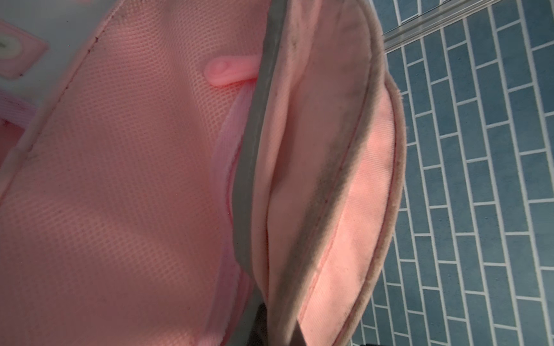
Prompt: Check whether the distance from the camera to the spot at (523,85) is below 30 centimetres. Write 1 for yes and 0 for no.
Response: 0

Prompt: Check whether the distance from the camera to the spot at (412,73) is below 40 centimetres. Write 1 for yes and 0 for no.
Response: 0

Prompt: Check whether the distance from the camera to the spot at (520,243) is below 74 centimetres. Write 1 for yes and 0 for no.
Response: 1

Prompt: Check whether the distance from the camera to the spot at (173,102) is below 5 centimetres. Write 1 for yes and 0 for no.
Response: 0

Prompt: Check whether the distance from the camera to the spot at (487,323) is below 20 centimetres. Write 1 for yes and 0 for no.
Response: 0

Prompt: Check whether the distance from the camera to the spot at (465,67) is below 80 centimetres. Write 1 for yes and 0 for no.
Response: 1

